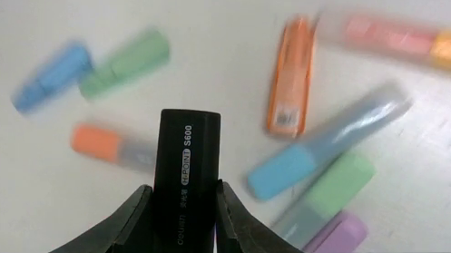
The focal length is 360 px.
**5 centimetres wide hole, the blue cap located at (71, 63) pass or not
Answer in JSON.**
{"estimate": true}

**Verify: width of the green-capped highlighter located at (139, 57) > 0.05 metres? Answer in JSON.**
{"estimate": false}

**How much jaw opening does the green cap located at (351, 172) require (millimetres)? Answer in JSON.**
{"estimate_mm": 24}

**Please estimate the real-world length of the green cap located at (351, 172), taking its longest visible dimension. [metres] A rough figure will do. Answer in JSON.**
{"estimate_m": 0.05}

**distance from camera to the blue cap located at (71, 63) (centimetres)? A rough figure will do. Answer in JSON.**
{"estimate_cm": 29}

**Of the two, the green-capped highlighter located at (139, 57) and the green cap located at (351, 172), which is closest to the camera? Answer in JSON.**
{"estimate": "green cap"}

